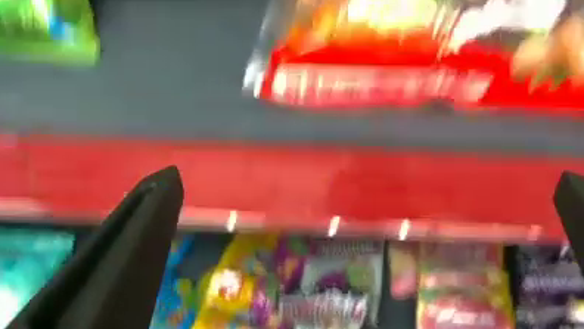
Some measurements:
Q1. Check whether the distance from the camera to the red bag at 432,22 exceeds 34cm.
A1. no

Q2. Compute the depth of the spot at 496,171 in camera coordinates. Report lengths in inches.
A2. Roughly 8in.

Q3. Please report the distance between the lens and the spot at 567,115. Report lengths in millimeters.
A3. 218mm, roughly.

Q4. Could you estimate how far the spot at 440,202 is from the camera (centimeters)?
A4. 21cm from the camera.

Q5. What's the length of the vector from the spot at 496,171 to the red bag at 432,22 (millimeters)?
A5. Somewhere around 72mm.

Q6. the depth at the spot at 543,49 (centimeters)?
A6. Depth: 21cm.

